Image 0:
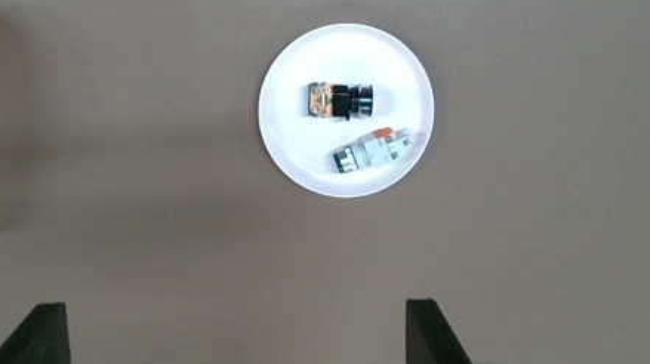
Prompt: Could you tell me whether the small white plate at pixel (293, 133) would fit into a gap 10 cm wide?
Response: no

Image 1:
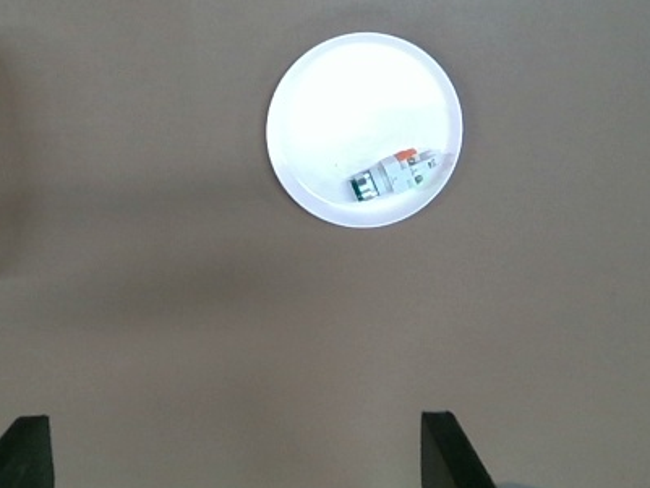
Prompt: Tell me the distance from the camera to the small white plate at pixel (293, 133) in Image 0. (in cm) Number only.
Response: 62.1

